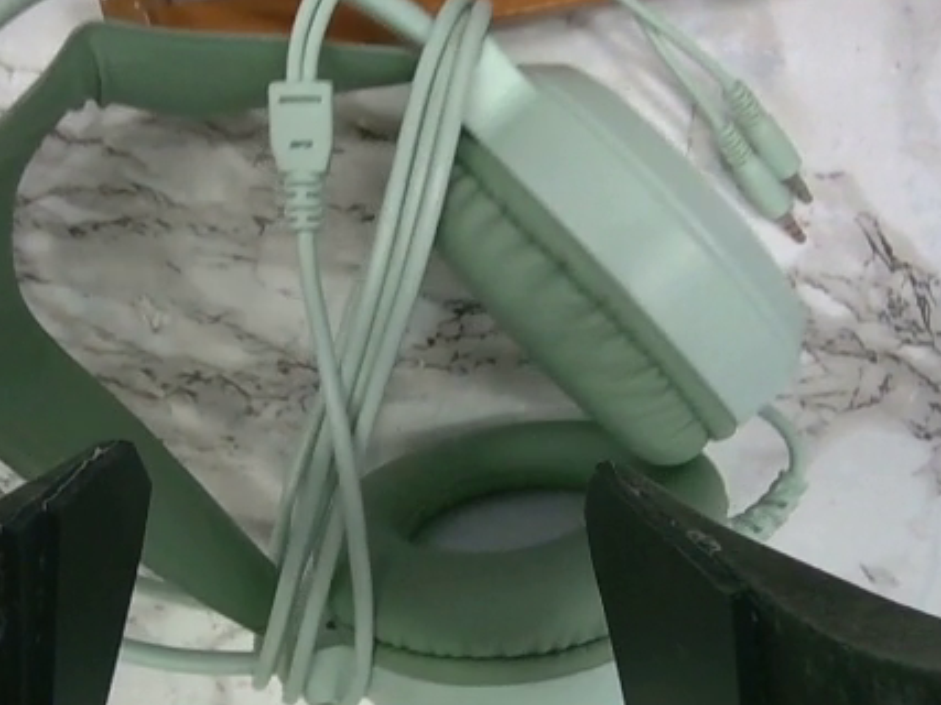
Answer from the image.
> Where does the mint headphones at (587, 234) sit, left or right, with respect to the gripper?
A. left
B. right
B.
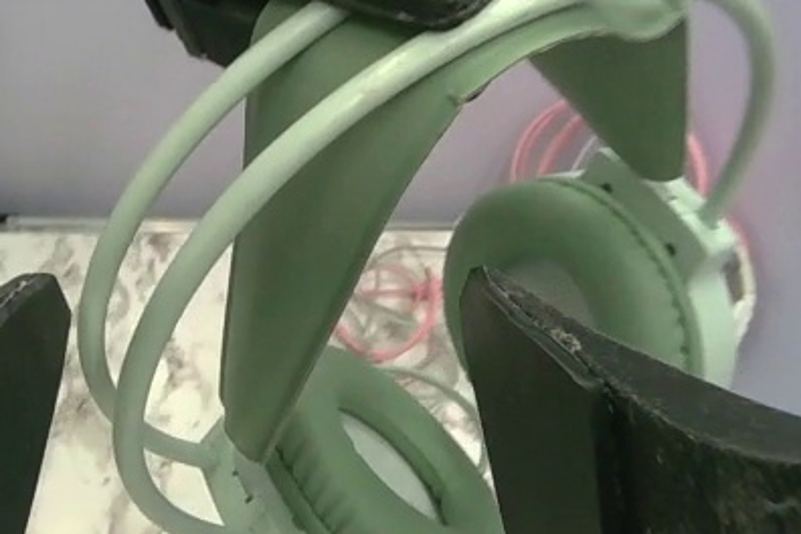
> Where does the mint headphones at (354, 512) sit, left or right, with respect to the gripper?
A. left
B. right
B.
